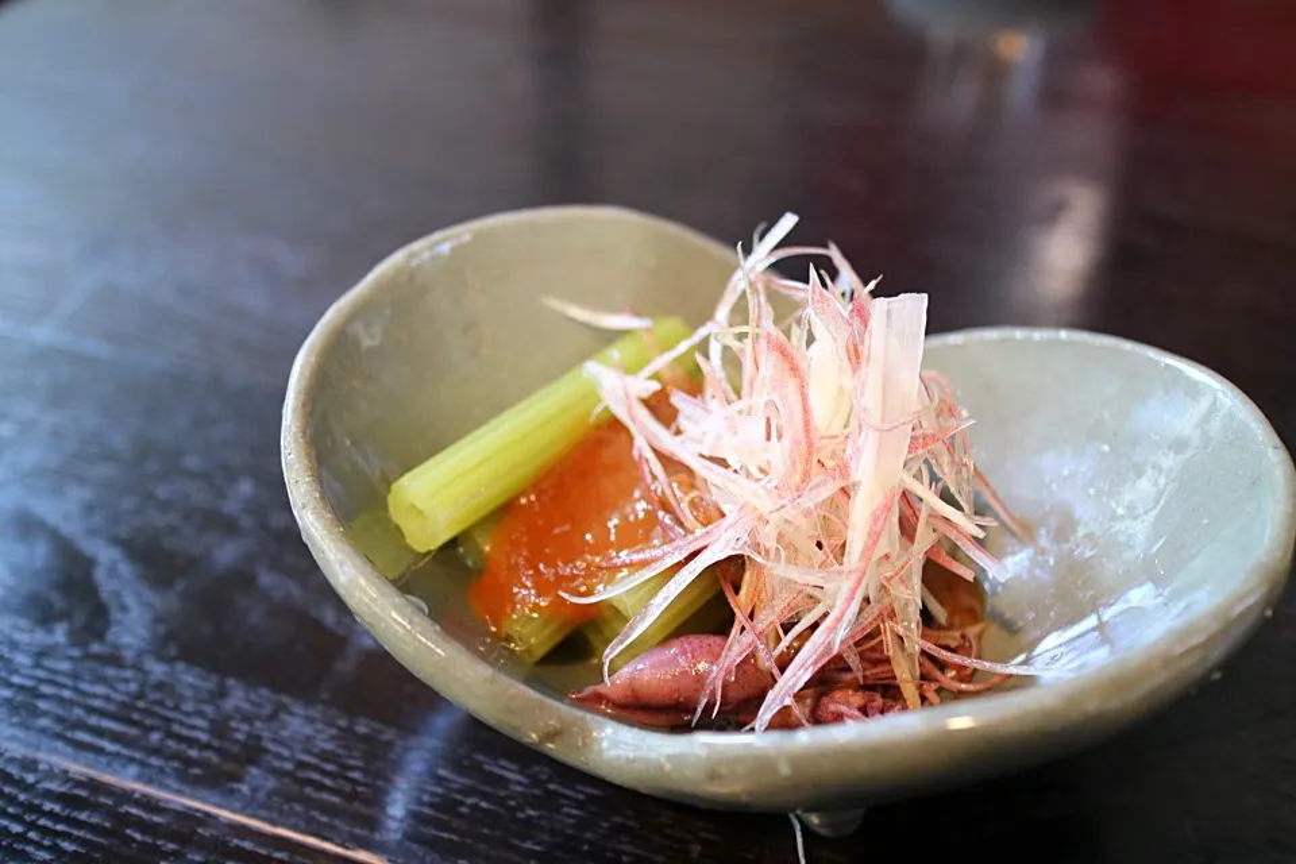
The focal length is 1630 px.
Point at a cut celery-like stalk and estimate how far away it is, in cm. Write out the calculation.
Pixel: (512, 447)
Edges: (401, 531), (682, 323)
Size in the image = √((682 - 401)² + (531 - 323)²) = 350 px
Actual size ≈ 4.6 cm
Distance = focal length × actual size / size in the image = 1630 × 4.6 / 350 = 21.4 cm
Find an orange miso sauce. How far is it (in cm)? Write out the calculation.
Pixel: (569, 529)
Edges: (485, 621), (671, 408)
Size in the image = √((671 - 485)² + (621 - 408)²) = 283 px
Actual size ≈ 3.7 cm
Distance = focal length × actual size / size in the image = 1630 × 3.7 / 283 = 21.3 cm
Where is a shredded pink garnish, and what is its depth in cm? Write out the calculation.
Pixel: (810, 477)
Edges: (762, 238), (867, 712)
Size in the image = √((867 - 762)² + (712 - 238)²) = 485 px
Actual size ≈ 6.0 cm
Distance = focal length × actual size / size in the image = 1630 × 6.0 / 485 = 20.2 cm
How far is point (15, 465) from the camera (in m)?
0.260
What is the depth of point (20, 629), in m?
0.230
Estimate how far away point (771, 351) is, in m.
0.207
